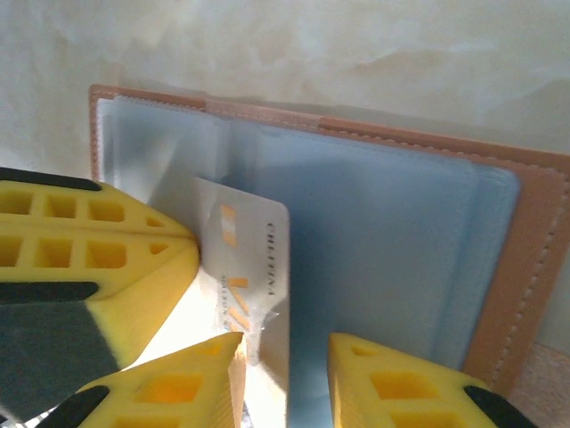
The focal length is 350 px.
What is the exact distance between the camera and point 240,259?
0.341 ft

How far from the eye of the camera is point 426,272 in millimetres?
84

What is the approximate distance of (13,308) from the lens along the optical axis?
2.88 inches

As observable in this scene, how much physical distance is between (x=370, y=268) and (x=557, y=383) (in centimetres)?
4.6

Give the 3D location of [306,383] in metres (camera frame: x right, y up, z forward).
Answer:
(0.007, -0.050, 0.106)

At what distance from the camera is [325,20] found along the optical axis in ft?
0.29

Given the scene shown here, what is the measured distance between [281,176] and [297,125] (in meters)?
0.01

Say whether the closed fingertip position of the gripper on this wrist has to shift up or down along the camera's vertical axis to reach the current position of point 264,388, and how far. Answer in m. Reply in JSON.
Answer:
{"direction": "down", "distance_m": 0.018}

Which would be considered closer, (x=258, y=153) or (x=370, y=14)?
(x=370, y=14)

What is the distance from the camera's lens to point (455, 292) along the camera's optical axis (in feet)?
0.27

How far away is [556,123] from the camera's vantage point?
0.07 m

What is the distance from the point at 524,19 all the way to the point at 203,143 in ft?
0.30

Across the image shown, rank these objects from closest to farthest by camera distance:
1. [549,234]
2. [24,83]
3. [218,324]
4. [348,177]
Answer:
[549,234] → [348,177] → [218,324] → [24,83]

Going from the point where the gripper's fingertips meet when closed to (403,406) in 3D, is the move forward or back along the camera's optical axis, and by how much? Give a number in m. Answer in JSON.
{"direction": "back", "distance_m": 0.035}

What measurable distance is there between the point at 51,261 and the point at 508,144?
0.378ft

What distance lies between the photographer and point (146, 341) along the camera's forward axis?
0.337 ft

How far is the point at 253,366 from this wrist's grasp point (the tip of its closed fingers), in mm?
23

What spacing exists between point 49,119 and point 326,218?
15.7 centimetres

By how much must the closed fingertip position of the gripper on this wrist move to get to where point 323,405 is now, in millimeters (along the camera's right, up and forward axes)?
(11, -20, 10)

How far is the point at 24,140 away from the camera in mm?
189

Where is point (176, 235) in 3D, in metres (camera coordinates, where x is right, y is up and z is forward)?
(-0.035, -0.006, 0.114)

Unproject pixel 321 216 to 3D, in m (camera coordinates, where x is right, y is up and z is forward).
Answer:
(0.010, 0.000, 0.094)

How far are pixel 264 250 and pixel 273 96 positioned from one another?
0.04 m

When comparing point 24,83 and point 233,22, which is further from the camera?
point 24,83

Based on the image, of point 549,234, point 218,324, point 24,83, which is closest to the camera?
point 549,234

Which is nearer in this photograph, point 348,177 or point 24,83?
point 348,177

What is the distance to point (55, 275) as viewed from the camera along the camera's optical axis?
0.272ft
